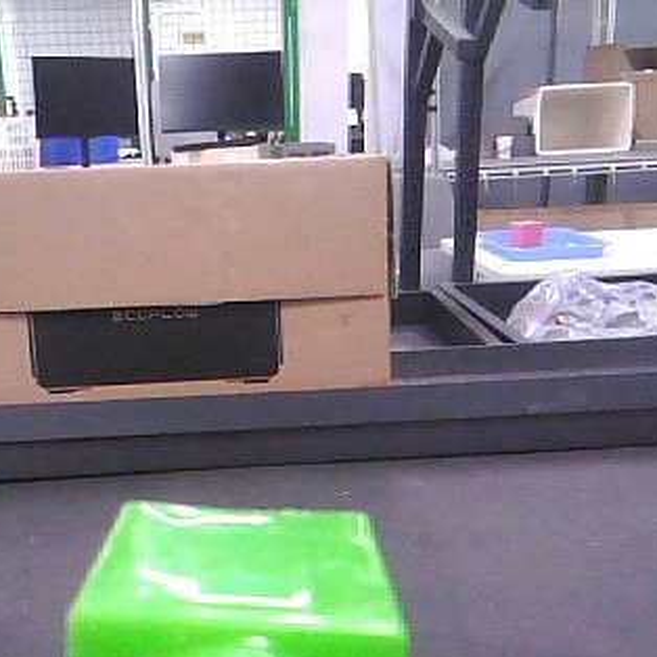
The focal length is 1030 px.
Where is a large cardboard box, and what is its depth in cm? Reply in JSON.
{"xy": [93, 283], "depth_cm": 95.2}
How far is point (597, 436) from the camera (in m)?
1.00
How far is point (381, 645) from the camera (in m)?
0.09
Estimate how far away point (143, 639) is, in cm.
9.3
